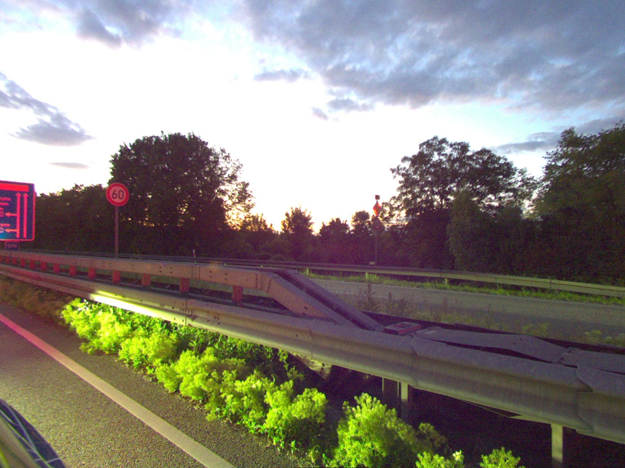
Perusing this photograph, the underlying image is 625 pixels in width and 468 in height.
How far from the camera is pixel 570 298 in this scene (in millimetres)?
12034

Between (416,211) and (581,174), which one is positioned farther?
(416,211)

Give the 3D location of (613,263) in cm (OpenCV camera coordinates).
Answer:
(1133, 106, 1413)

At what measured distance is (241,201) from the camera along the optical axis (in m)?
36.2

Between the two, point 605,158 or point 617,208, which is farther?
point 617,208

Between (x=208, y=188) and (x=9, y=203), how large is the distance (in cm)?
1346

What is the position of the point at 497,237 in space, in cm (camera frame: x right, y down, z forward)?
(875, 16, 1799)

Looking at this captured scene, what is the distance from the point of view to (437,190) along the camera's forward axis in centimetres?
3470

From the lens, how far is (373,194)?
19.0 m

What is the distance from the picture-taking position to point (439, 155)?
33264 mm

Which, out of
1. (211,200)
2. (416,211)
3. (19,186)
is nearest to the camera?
(19,186)

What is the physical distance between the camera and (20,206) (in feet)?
75.7

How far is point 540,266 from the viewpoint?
16380mm

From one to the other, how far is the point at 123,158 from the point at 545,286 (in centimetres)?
3730

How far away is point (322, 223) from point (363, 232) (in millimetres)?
41713

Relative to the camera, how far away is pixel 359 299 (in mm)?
11357

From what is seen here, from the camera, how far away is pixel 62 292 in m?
8.62

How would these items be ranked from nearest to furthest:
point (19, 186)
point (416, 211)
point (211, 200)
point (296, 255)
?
point (19, 186) < point (416, 211) < point (211, 200) < point (296, 255)

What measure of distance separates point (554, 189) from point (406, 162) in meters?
18.7

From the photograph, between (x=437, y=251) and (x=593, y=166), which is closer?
(x=593, y=166)

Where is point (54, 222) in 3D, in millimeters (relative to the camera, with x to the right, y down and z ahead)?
(-39635, -1733, 61859)

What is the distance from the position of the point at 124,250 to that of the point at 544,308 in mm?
45592

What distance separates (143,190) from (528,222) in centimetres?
3217
